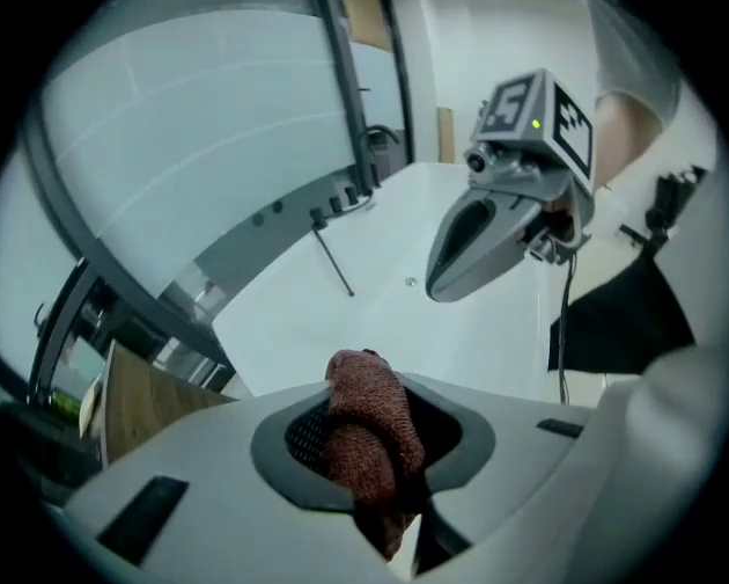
Point (295, 252) has a depth from the camera of 506 mm.
Point (456, 280) lies at roughly 116 mm from the camera.
Comparing how far the cloth at pixel (366, 421) and point (350, 308) are from the camera, the nearer is the cloth at pixel (366, 421).
The straight-line distance between point (456, 280) and the cloth at pixel (366, 421) is 104 mm.
The depth of point (521, 221) is 81 mm.
The distance between the camera and point (454, 279) comes out to 116 mm.
Judging by eye, point (278, 330) is 462 mm from the camera.
From the lens, point (394, 169) is about 1584 mm away.
